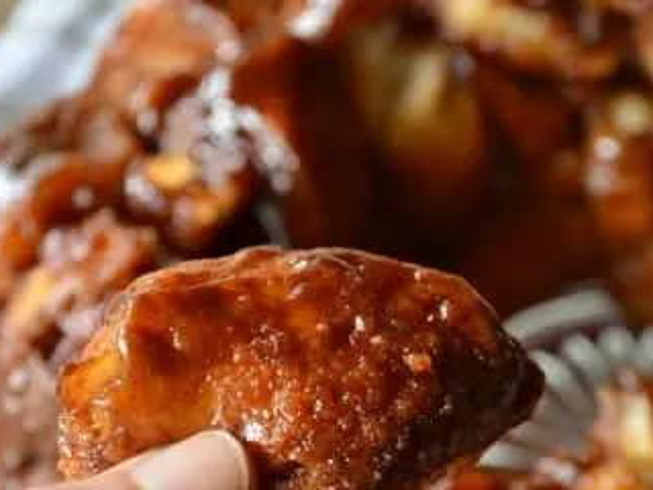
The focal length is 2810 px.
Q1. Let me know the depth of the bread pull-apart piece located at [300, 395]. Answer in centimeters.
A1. 34.2cm

